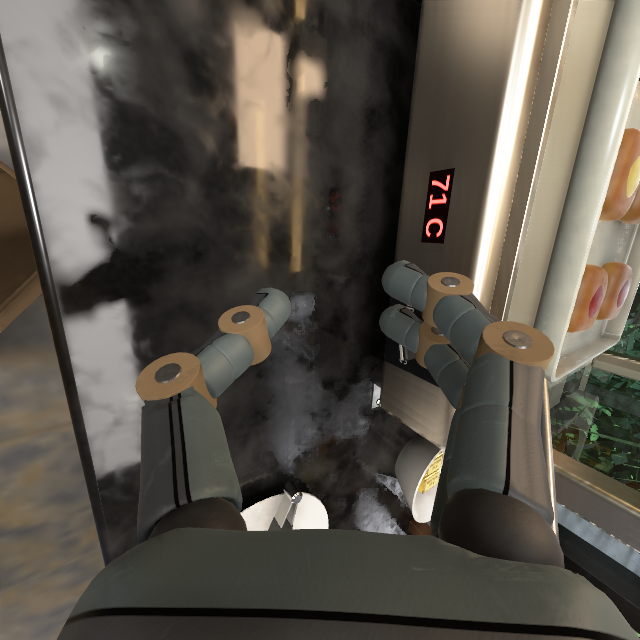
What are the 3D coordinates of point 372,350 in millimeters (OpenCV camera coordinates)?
(66, 38, 374)

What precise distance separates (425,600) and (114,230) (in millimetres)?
240

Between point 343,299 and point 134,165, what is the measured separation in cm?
21.2

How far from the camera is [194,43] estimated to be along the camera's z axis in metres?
0.197

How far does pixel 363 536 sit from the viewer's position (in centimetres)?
4.3

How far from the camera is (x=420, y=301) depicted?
96mm

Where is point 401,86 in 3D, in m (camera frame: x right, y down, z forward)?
(0.082, -0.234, 0.298)

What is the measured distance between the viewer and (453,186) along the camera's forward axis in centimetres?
24.7

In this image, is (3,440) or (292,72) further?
(3,440)

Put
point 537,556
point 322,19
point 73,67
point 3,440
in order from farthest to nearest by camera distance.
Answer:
point 3,440
point 322,19
point 73,67
point 537,556

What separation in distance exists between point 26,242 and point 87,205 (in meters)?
0.467

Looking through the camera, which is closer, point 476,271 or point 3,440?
point 476,271

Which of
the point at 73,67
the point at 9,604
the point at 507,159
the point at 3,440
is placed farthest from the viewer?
the point at 9,604

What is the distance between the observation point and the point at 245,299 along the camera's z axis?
0.262 metres

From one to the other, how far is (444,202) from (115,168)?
246 millimetres

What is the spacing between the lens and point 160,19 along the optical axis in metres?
0.185

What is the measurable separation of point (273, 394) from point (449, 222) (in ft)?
0.756

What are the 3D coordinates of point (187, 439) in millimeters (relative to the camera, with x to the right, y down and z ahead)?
(-29, 26, 64)

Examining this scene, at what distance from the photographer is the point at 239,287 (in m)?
0.256

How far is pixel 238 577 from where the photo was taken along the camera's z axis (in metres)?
0.035

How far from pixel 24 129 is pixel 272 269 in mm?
170

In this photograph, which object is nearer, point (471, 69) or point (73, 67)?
point (73, 67)

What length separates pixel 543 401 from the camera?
0.207 ft
